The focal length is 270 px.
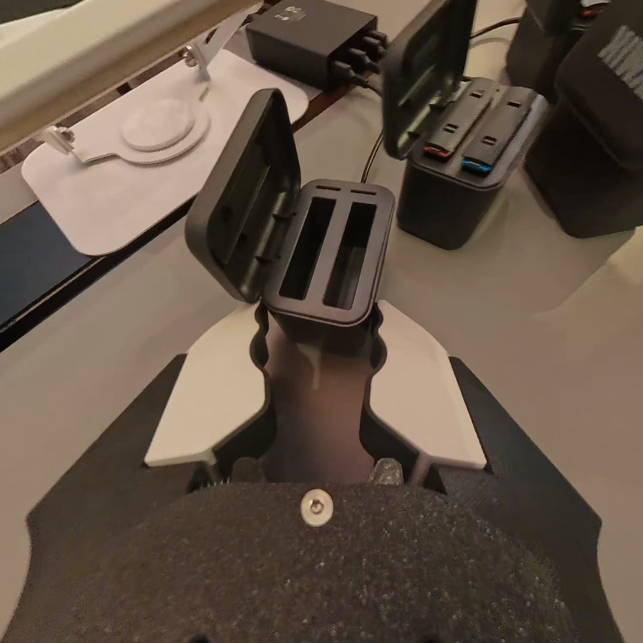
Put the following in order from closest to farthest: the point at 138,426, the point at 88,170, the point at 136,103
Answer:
1. the point at 138,426
2. the point at 88,170
3. the point at 136,103

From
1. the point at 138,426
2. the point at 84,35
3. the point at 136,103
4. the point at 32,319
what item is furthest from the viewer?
the point at 136,103

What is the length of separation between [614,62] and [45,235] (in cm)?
35.6

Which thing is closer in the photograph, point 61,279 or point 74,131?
point 61,279

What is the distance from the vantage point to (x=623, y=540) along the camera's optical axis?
11.1 cm

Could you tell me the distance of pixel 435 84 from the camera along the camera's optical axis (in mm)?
144

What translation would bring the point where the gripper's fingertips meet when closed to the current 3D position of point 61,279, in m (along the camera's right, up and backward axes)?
(-0.183, 0.021, -0.047)

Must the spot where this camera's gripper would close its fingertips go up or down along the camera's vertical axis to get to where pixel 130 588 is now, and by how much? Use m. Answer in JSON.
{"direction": "down", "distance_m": 0.049}

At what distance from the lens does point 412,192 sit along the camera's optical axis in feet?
0.48

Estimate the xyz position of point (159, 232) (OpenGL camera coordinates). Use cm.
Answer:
(-12.2, 6.7, -20.3)

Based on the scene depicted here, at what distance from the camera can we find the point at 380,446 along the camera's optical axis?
0.07 meters

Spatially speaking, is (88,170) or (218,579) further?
(88,170)

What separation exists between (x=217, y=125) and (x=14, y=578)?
31.5cm

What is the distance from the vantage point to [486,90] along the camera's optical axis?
138 millimetres

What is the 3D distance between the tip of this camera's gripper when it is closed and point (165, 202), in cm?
15.6

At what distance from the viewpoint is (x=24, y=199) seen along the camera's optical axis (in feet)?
0.75

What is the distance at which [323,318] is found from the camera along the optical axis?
0.11m

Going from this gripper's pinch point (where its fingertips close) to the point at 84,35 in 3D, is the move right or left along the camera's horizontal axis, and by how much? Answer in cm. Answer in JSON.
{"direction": "left", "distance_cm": 8.1}

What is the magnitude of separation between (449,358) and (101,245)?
23.7 centimetres

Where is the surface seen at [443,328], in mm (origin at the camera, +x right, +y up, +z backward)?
(69, -4, -152)

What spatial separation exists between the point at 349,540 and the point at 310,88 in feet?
1.05

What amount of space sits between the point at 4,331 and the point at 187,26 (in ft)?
0.71

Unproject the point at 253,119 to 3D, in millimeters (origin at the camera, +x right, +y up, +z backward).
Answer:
(-25, 73, -97)

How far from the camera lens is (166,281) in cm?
18.3

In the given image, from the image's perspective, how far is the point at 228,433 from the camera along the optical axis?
6.5cm

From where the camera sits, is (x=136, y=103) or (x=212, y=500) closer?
(x=212, y=500)

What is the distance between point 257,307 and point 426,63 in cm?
13.7
